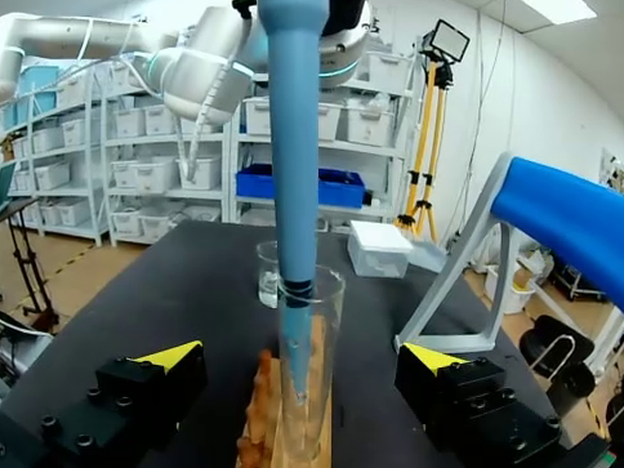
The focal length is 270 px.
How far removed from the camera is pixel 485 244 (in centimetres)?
233.5

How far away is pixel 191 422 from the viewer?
19.6cm

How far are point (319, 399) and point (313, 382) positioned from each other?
0.014 m

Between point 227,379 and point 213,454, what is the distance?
0.094 metres

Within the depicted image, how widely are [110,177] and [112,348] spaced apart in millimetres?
2332

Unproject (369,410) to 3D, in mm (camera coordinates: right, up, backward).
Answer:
(62, -182, -235)

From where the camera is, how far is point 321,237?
0.658 metres

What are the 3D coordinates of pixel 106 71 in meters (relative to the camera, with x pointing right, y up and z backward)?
(-1.678, 1.398, -1.465)

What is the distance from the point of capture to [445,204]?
230.8cm

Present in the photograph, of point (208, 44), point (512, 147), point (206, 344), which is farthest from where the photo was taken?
point (512, 147)

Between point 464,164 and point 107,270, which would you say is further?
point 464,164

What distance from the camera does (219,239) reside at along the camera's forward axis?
23.36 inches

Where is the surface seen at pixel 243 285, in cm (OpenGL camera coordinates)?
(-11.4, -8.4, -43.3)

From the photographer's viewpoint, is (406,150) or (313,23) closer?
(313,23)

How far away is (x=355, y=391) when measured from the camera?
0.850ft

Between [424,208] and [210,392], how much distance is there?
1.940 meters

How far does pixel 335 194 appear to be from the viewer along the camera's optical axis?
1.730 m

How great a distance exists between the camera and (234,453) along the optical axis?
0.175m

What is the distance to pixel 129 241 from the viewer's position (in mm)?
2106

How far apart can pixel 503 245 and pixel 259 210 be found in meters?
1.998

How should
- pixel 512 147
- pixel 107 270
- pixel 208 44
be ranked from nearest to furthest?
pixel 208 44 < pixel 107 270 < pixel 512 147

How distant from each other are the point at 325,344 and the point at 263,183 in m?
1.716

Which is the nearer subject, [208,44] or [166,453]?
[166,453]
